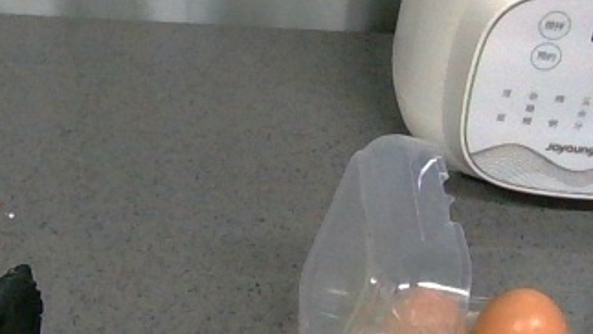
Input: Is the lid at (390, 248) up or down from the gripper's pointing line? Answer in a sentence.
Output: In the gripper frame, pointing straight at the lid at (390, 248) requires the gripper to move down.
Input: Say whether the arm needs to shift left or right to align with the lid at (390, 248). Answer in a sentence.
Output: Compared with the jaws, the lid at (390, 248) is off to the right.
